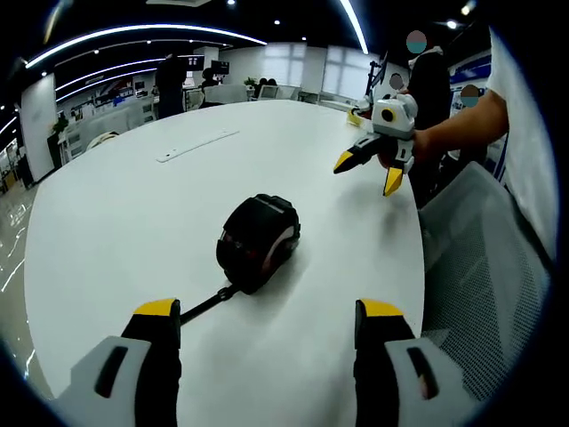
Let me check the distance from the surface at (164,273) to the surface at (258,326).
12.1 centimeters.
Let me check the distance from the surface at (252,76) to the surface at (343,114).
586.7 centimeters.
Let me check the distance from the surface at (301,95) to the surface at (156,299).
633.4 centimeters.
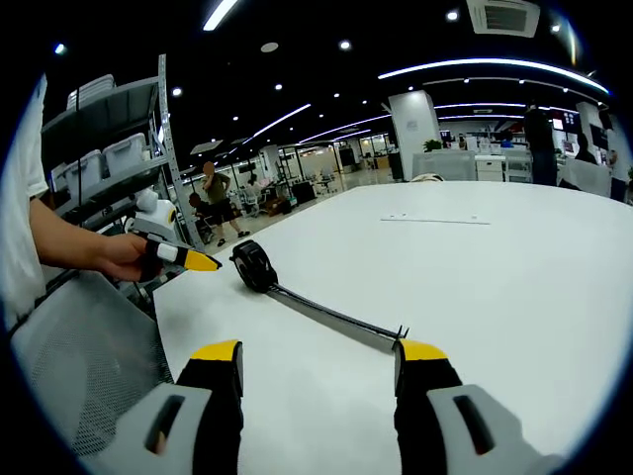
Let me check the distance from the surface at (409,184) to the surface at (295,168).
501.2 centimeters.
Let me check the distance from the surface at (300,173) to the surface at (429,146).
351.6 centimeters.
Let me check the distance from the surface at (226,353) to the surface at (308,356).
14.3 centimeters.
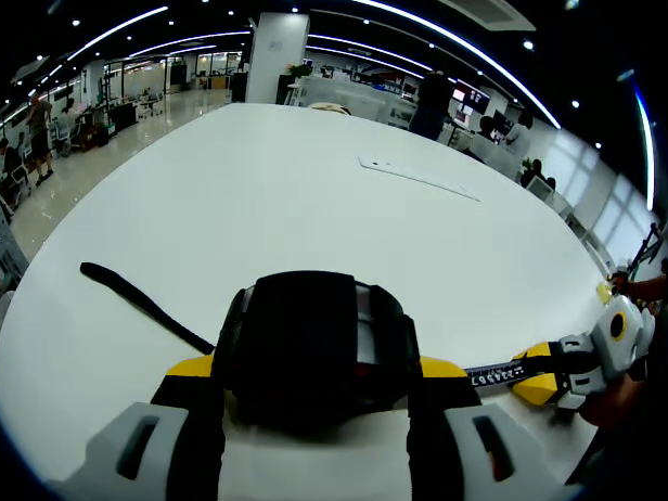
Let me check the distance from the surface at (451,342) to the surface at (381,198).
21.4 centimeters.
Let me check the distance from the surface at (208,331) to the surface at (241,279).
5.0 centimeters.
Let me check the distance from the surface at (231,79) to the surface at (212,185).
559.0 centimeters.
